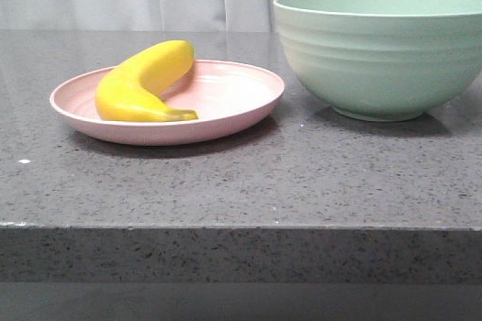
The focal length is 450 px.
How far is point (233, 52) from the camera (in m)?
0.849
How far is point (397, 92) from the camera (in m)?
0.341
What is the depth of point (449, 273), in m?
0.263
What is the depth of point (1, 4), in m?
0.820
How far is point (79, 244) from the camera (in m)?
0.257
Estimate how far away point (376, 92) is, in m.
0.342
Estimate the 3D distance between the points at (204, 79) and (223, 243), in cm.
27.4
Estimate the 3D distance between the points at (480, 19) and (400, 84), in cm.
7.2
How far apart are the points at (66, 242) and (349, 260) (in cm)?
16.1
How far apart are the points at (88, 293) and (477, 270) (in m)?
0.242
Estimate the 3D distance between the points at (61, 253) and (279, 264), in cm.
12.5
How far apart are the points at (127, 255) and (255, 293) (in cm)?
8.6
